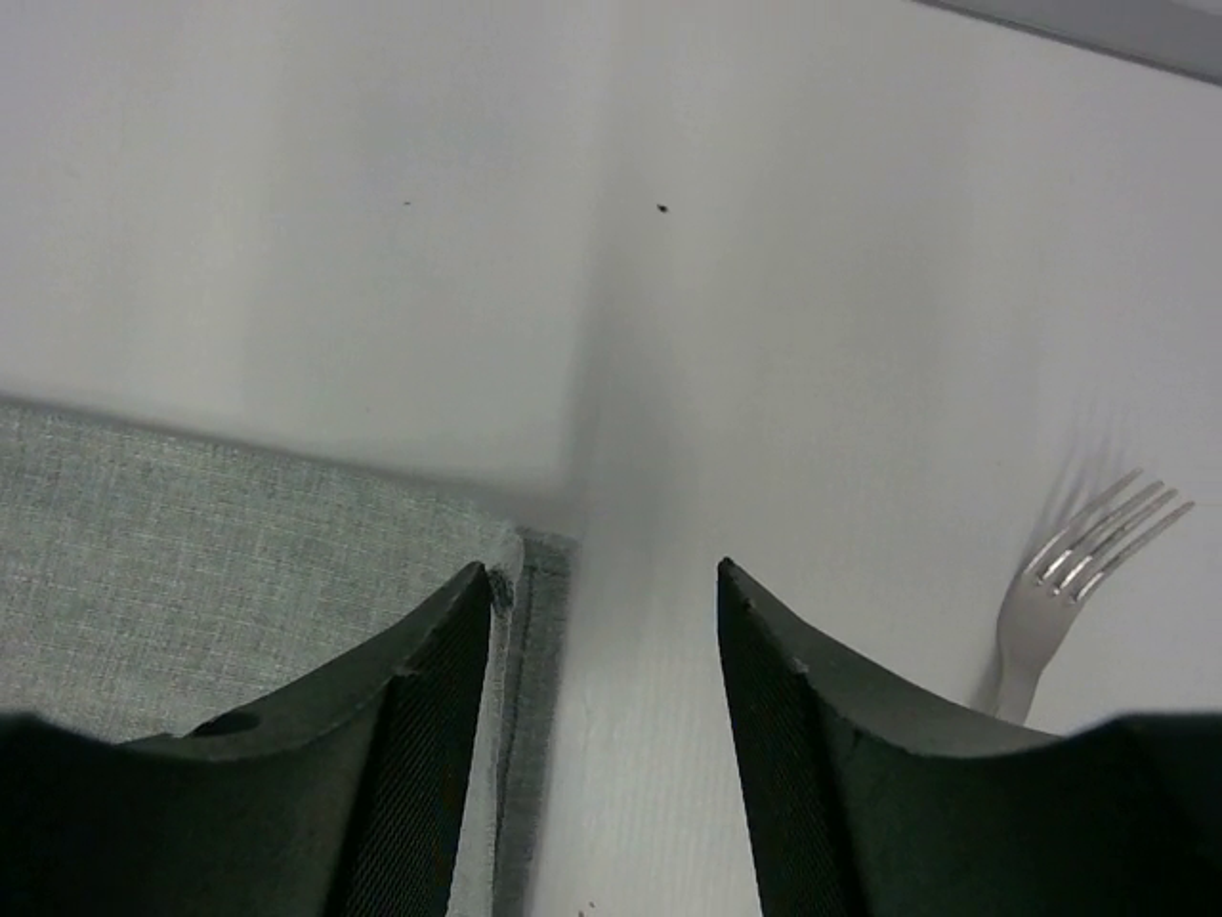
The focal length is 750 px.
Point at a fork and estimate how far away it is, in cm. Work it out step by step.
Location: (1062, 574)
Endpoints: (1001, 672), (1147, 486)
Apparent size = sqrt((1147 - 1001)^2 + (672 - 486)^2) = 236 px
Real size: about 7.9 cm
Depth = focal length * real size / apparent size = 750 * 7.9 / 236 = 25.1 cm
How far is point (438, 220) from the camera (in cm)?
19.6
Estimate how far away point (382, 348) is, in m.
0.194
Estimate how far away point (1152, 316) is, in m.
0.239
